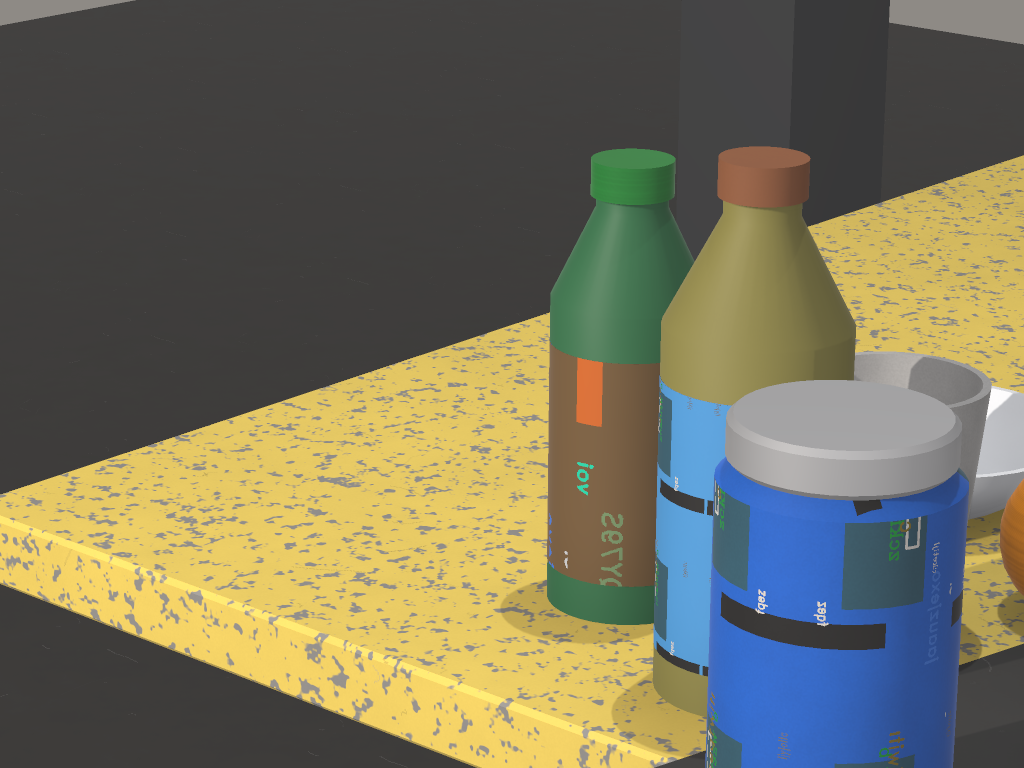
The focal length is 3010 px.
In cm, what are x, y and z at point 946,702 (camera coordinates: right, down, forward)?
(12.9, 9.5, 89.3)

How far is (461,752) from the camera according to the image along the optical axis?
3.428 ft

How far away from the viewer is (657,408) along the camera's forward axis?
106.6cm

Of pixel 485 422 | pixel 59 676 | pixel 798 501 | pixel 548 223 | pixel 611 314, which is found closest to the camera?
pixel 798 501

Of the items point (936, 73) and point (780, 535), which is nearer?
point (780, 535)

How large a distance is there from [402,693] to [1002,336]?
0.479m

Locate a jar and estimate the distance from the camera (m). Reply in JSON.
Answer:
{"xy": [836, 579], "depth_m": 0.863}

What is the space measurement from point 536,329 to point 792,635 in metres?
0.576

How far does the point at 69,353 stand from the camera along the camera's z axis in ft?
13.779

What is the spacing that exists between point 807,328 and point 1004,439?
0.292m

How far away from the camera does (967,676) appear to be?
1.048 meters

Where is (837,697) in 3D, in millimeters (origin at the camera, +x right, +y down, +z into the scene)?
(95, 91, 874)

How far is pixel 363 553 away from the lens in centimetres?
115.6

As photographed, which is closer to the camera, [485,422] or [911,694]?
[911,694]

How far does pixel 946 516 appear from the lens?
0.869 m

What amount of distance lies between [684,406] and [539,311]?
3.423 metres

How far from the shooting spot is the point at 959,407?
103.4cm

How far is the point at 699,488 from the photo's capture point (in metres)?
0.992
